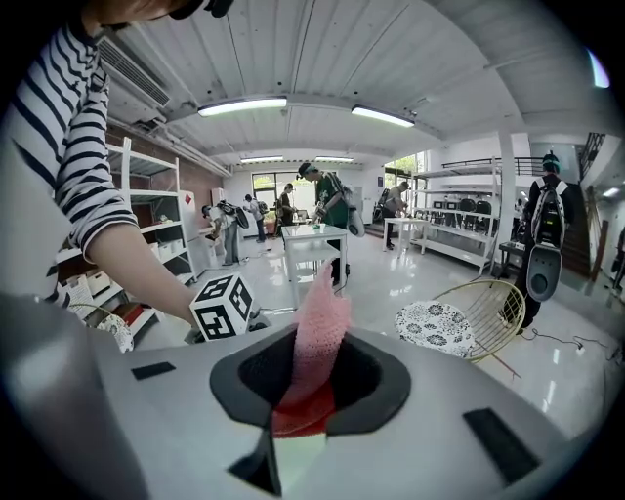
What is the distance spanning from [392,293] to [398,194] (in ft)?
7.441

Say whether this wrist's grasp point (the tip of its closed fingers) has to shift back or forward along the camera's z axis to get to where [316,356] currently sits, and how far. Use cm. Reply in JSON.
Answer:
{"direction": "back", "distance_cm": 2.1}

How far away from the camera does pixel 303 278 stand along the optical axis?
2.117 m

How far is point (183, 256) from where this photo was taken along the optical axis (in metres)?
1.881

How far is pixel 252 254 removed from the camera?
3.272m

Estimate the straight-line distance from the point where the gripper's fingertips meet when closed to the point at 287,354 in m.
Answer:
0.028

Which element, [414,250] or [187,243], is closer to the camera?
[187,243]

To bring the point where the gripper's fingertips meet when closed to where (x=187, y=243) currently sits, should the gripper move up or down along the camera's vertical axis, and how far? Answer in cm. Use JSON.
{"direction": "up", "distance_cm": 18.2}

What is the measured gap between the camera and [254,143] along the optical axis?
3093 mm

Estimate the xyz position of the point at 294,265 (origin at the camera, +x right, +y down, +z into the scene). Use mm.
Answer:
(-165, 121, 1332)

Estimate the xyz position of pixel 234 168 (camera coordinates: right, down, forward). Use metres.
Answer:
(-2.648, -2.850, 4.312)

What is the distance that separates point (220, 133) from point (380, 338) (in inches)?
157.22

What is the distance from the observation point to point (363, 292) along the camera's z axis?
5.624 ft

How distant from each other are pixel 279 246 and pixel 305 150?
2.686 m

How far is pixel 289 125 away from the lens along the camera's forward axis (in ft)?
8.126

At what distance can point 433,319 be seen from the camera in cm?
58.9

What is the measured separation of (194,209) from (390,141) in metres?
4.530

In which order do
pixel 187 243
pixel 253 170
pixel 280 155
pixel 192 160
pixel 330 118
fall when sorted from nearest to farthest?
pixel 187 243
pixel 330 118
pixel 192 160
pixel 280 155
pixel 253 170

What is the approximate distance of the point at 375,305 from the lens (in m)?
1.462

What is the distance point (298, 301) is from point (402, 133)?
12.766 ft

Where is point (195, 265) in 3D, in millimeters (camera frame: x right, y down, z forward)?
(-1981, 224, 2125)

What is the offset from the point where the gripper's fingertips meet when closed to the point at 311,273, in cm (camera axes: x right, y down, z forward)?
(-1.7, 28.6, 214.6)

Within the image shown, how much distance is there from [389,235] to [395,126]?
2.386 meters

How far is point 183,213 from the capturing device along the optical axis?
181.9cm

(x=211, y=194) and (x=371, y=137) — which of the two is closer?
(x=371, y=137)

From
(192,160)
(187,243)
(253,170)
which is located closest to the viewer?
(187,243)

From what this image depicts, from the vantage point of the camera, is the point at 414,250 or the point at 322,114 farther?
the point at 414,250
